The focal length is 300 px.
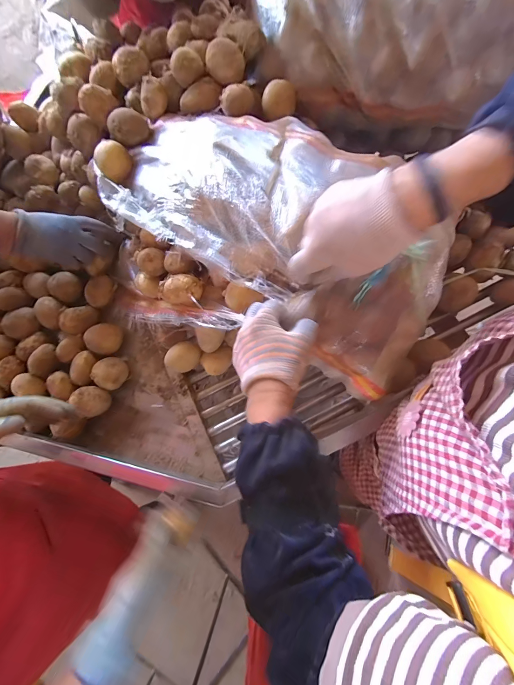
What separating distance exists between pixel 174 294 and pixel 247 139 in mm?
240

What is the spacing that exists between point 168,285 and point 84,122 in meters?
0.331

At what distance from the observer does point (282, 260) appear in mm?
369

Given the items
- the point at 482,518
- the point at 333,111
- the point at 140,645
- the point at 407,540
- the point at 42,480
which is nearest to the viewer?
the point at 482,518

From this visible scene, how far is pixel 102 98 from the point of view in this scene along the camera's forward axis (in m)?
0.497

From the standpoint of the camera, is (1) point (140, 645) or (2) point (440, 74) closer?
(2) point (440, 74)

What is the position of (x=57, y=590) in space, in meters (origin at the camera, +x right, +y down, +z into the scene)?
(-0.336, 0.418, 0.511)

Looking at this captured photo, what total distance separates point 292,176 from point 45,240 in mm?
410

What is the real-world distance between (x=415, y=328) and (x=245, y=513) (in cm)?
31.3

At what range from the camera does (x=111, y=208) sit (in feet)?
1.630

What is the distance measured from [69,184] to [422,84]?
622 millimetres

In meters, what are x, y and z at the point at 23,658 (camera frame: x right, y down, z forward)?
(-0.317, 0.429, 0.412)

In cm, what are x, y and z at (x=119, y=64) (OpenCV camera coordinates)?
(-22.9, -46.3, 50.6)

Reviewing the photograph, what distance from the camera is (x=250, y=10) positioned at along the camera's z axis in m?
0.506

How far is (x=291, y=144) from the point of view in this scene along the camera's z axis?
1.339 ft

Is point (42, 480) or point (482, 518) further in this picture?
point (42, 480)

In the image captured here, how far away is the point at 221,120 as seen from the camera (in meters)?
0.446

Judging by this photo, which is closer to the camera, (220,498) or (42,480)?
(220,498)

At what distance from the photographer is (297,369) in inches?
12.20

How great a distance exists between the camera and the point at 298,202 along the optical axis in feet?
1.224

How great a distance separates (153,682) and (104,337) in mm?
1236

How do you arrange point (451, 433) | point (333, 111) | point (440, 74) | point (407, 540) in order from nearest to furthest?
1. point (451, 433)
2. point (407, 540)
3. point (440, 74)
4. point (333, 111)

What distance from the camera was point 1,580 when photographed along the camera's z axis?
409mm
